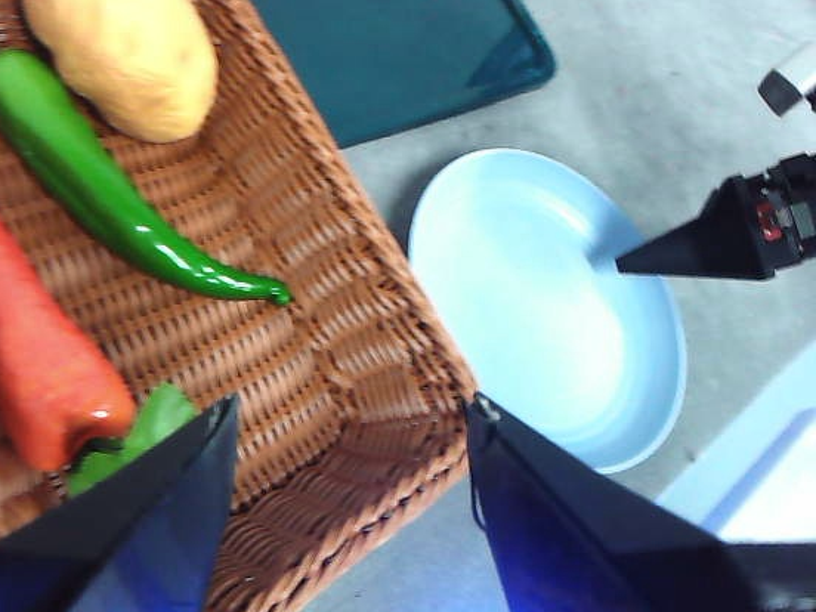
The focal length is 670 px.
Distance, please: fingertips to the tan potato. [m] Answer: About 0.214 m.
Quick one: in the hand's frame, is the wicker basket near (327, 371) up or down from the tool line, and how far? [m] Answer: 0.085 m down.
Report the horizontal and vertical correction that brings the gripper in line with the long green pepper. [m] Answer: 0.103 m left, 0.007 m up.
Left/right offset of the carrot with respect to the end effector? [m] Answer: 0.125 m left.
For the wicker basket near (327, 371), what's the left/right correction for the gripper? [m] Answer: 0.013 m left.
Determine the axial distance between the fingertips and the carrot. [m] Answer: About 0.107 m.
